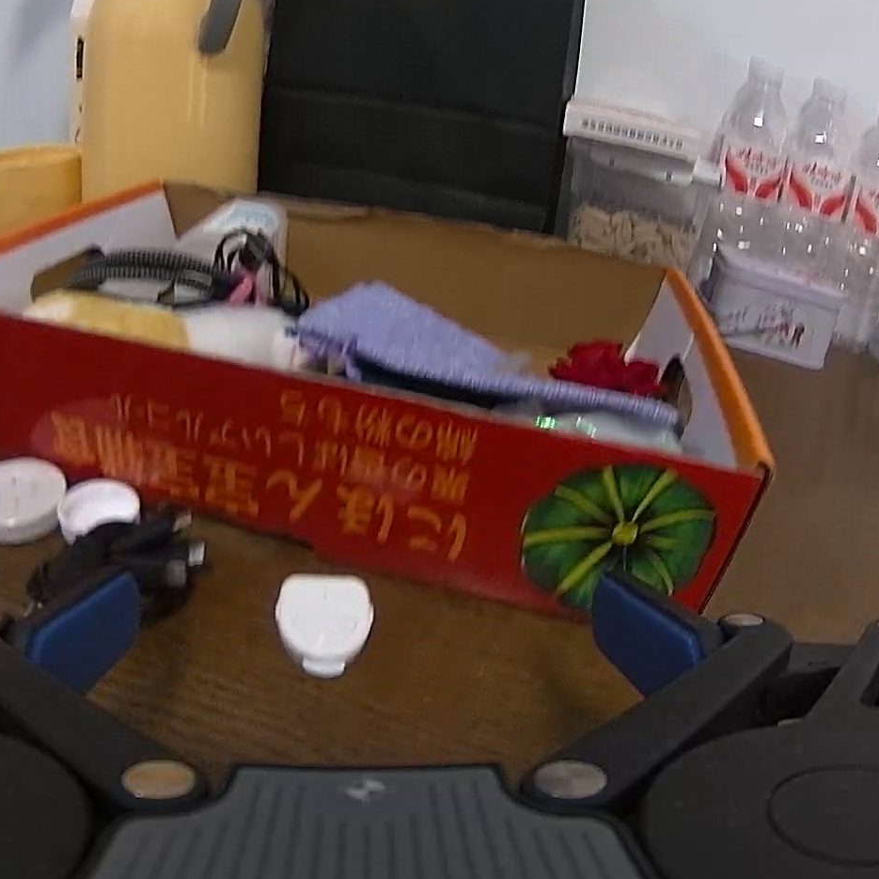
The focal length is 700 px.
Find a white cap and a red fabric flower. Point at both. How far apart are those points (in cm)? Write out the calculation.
White cap: pixel (321, 616), depth ~ 19.7 cm
Red fabric flower: pixel (599, 365), depth ~ 30.9 cm
Gap across the image ~ 14.4 cm
Depth gap = 30.9 - 19.7 = 11.2 cm
Straight-line distance = sqrt(gap across the image**2 + depth gap**2) = sqrt(14.4**2 + 11.2**2) = 18.2 cm
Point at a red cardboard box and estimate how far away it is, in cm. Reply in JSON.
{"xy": [405, 484], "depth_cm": 20.9}
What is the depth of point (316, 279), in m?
0.43
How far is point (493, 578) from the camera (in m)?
0.22
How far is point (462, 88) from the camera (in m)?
0.50
